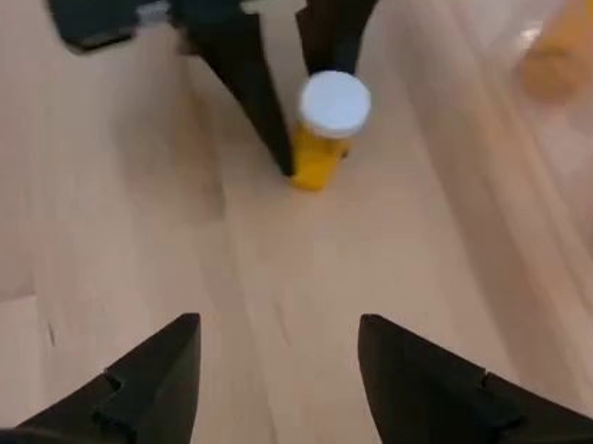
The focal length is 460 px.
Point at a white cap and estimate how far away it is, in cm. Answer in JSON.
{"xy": [335, 99], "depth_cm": 19.2}
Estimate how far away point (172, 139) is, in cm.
24.0
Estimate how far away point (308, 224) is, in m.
0.229
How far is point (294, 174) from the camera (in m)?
0.233
